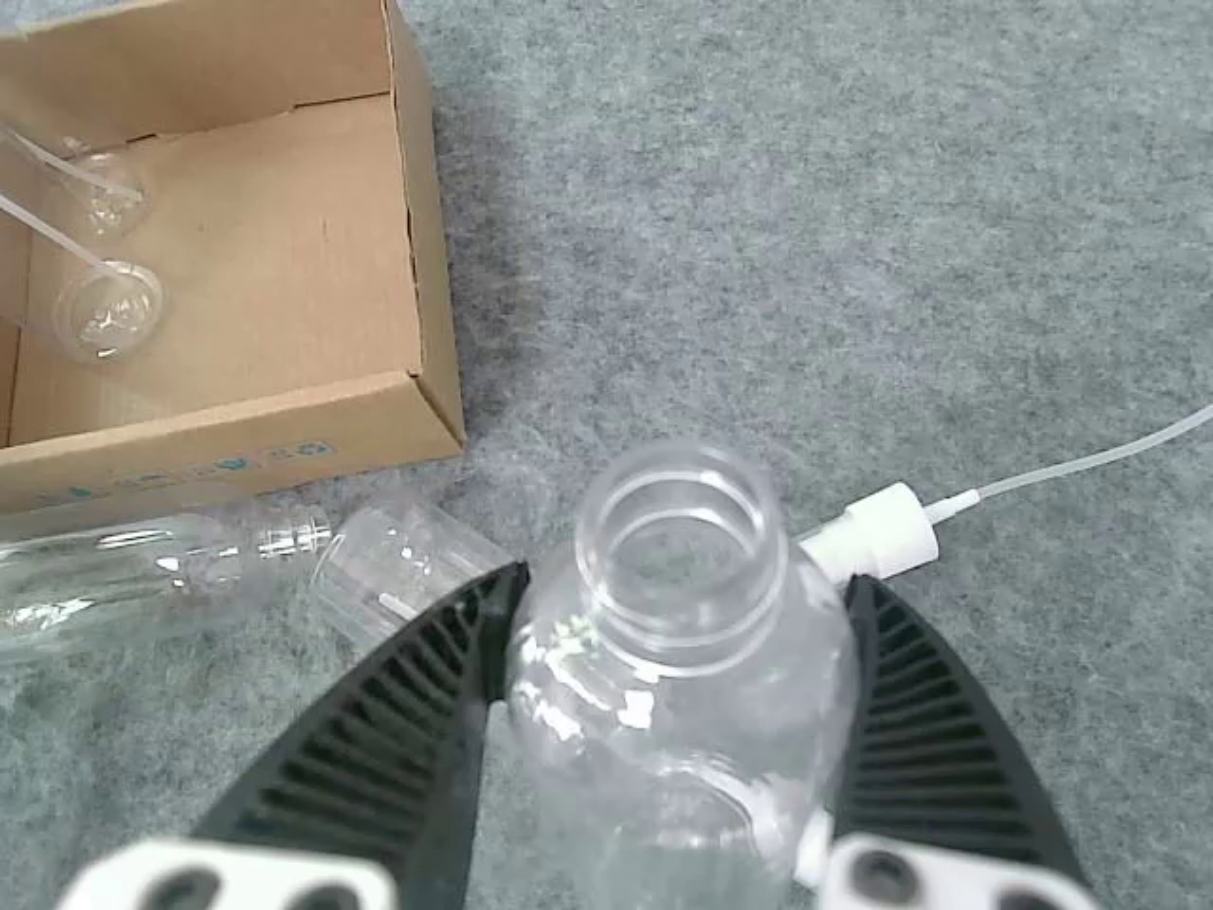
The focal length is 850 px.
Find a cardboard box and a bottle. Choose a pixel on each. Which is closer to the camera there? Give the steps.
Cardboard box: pixel (296, 364), depth ≈ 30.2 cm
Bottle: pixel (679, 687), depth ≈ 10.7 cm
Comparison: 10.7 < 30.2
Closer to the camera: bottle
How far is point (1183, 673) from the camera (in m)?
0.244
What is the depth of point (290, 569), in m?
0.267
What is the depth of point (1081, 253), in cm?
30.3
